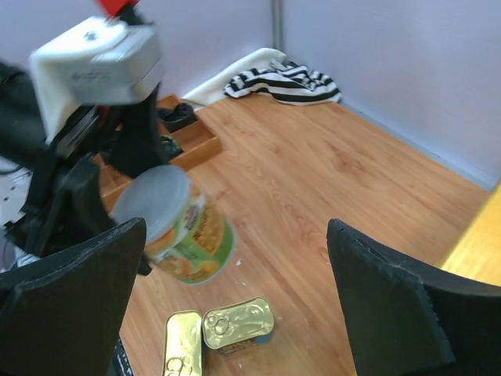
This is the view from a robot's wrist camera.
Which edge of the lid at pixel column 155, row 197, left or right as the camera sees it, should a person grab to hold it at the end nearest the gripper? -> Right.
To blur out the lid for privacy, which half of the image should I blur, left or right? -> Left.
